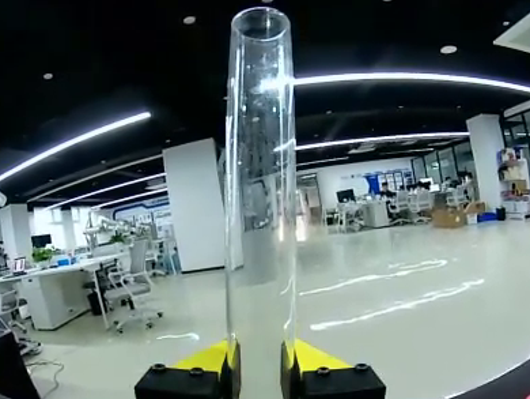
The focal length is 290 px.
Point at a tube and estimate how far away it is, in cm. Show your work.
Pixel: (261, 125)
Endpoints: (227, 266), (294, 266)
Size in pixels = 294 - 227 = 67 px
Actual size ≈ 2.1 cm
Depth = focal length · actual size / size in pixels = 290 · 2.1 / 67 = 9.1 cm
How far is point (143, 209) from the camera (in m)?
5.19
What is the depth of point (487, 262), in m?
2.84
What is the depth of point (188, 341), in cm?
230.6
